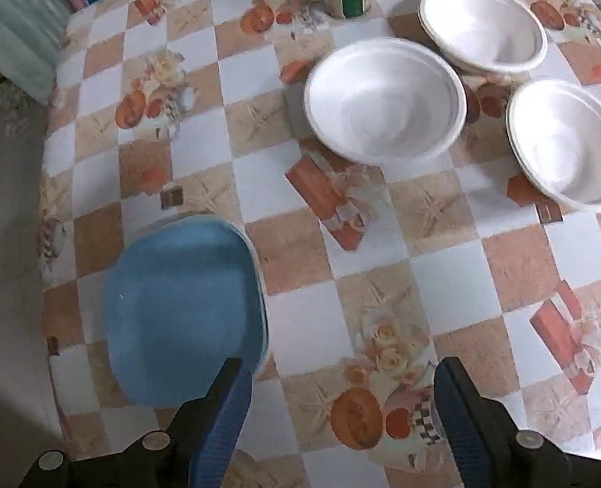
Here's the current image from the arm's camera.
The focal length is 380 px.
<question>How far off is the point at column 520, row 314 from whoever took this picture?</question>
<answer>270 mm</answer>
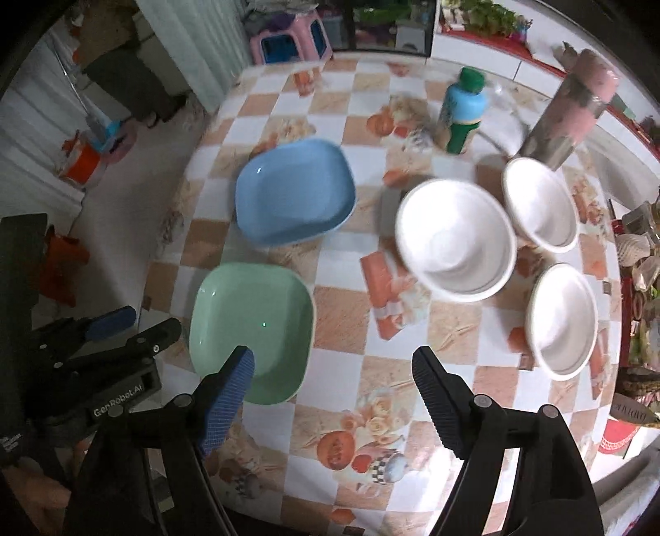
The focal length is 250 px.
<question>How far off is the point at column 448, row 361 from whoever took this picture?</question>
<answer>241 mm</answer>
